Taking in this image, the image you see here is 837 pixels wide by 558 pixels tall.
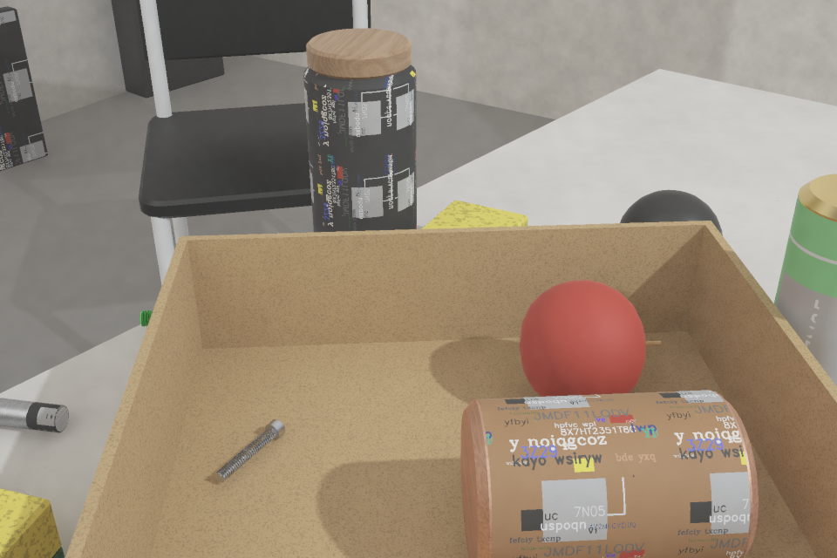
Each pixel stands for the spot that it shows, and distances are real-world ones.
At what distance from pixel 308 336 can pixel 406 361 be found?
0.061 metres

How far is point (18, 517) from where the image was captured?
38.2cm

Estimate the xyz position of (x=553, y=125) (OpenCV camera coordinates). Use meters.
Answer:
(0.127, -0.144, 0.873)

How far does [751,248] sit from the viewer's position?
2.164 feet

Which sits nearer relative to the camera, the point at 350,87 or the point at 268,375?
the point at 268,375

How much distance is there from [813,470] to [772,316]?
0.246ft

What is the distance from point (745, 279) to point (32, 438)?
37.5cm

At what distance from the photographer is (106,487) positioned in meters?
0.343

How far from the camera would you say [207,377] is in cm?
52.0

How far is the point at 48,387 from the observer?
1.698 ft

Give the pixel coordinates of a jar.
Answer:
(361, 131)

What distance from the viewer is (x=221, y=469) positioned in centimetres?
44.3

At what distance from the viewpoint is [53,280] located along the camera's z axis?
2135 millimetres

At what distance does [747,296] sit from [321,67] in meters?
0.284

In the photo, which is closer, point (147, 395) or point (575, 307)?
point (147, 395)

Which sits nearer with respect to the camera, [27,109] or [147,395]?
[147,395]

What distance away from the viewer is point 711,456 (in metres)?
0.360

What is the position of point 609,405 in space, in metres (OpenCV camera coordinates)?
(0.078, 0.052, 0.378)
